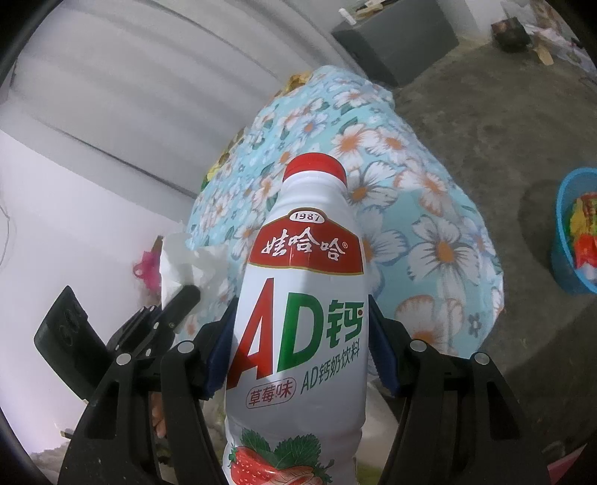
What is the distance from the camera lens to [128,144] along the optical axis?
1.019m

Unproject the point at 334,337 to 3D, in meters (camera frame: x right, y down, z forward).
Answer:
(0.011, 0.034, 0.079)

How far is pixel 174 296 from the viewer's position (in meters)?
0.170

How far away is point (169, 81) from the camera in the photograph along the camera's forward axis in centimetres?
80.5

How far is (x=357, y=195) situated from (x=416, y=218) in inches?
2.35

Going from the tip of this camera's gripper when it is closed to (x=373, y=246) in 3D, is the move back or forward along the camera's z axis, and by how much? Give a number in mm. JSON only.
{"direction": "forward", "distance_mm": 36}

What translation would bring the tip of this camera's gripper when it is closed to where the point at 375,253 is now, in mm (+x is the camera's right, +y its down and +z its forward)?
(51, -31, 33)

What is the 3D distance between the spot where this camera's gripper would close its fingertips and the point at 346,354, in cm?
5.3

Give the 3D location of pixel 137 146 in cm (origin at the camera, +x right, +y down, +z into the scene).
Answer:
(-103.0, -61.2, 104.8)

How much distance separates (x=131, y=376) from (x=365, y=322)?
93mm

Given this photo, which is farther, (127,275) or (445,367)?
(127,275)

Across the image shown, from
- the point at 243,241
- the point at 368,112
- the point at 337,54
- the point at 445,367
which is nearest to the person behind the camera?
the point at 445,367

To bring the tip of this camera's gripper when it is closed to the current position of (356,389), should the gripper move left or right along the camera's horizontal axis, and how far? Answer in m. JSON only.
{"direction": "right", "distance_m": 0.019}

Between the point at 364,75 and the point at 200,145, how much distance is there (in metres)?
1.045

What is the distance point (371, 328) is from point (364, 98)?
30.0 cm

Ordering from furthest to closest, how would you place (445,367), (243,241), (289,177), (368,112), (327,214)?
(243,241) > (368,112) > (289,177) > (327,214) > (445,367)

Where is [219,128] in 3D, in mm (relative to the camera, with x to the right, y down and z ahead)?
(-466, -650, 1103)

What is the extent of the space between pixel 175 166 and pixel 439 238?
4.955 ft

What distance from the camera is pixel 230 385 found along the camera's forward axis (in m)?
0.074

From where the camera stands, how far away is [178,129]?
3.429 ft

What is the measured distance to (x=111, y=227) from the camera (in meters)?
1.072

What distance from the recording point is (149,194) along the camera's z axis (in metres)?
1.215

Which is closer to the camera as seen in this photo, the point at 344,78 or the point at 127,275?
the point at 344,78

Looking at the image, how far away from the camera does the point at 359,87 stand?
302mm

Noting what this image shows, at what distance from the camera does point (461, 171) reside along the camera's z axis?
577 millimetres

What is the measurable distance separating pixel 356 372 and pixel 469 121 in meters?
0.920

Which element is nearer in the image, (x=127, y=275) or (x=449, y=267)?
(x=449, y=267)
